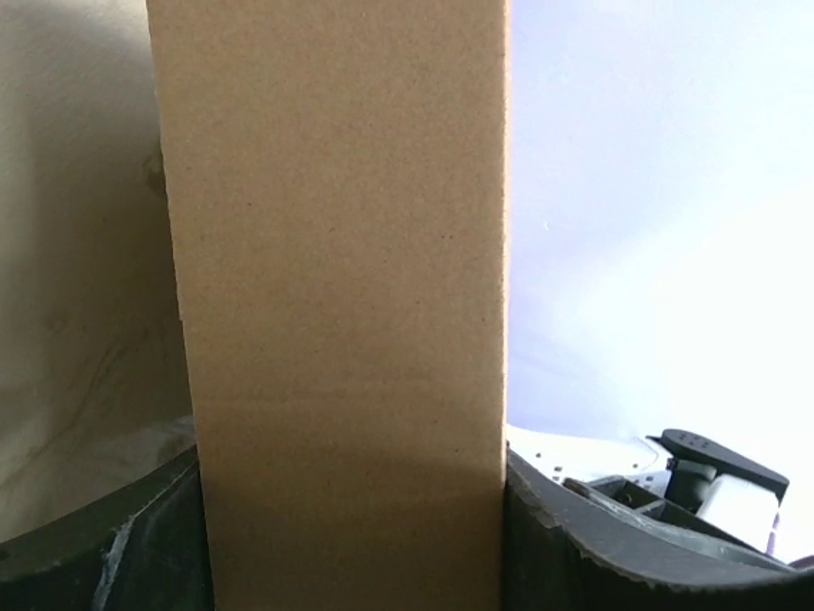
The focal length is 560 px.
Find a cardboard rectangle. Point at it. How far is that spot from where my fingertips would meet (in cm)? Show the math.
Where the fingertips would meet: pixel (356, 440), depth ≈ 14.8 cm
Cardboard rectangle: pixel (335, 128), depth ≈ 9.8 cm
Ahead = object depth - fingertip depth = 9.8 - 14.8 = -5.0 cm
Right of the fingertips ≈ -0.1 cm
Down from the fingertips ≈ -6.3 cm
Distance = √(ahead² + right² + down²) = √((-5.0)² + (-0.1)² + (-6.3)²) = 8.0 cm
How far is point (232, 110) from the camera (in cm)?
9.6
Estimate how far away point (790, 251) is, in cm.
71.7
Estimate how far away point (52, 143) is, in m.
0.142
